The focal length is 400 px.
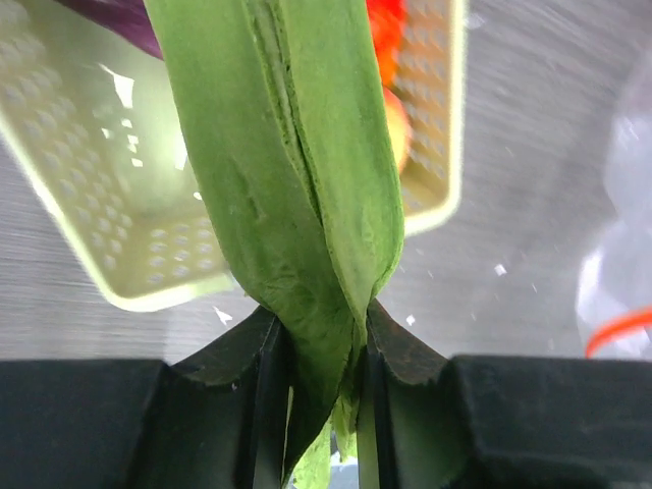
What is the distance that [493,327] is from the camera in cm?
46.7

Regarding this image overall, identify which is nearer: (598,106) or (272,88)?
(272,88)

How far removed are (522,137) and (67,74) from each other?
33.2 cm

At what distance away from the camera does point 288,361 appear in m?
0.114

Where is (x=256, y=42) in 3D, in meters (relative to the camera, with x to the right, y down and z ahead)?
(-0.016, -0.045, 0.087)

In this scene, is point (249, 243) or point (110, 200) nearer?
point (249, 243)

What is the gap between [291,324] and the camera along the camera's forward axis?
0.352 ft

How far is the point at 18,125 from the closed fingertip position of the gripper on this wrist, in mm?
148

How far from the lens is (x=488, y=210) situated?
36.8 cm

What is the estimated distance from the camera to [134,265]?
0.237m

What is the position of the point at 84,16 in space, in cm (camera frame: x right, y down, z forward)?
(-12.8, -12.1, 20.7)

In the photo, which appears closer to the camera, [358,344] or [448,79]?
[358,344]

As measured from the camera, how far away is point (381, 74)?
9.44 inches

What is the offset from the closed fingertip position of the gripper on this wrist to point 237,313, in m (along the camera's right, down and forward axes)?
(-0.076, 0.042, 0.201)

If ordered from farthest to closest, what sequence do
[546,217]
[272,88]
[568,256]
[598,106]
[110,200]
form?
[568,256] > [546,217] > [598,106] > [110,200] > [272,88]

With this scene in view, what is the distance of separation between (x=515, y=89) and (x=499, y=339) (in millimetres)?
300

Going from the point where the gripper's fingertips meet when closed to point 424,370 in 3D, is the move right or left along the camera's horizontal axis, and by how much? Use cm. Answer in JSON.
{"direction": "right", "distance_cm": 2.0}

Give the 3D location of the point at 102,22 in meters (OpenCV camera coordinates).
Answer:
(-0.116, -0.115, 0.203)

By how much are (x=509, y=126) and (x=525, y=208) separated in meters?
0.091

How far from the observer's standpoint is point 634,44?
317 mm

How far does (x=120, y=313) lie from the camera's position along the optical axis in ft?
1.045

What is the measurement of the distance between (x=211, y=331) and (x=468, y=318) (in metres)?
0.276

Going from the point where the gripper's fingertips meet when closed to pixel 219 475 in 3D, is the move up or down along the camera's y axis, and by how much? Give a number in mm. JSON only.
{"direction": "down", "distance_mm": 17}

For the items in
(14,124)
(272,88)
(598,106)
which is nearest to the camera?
(272,88)

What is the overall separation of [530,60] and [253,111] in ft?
0.955

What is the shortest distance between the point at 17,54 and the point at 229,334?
190mm

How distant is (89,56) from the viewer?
8.78 inches
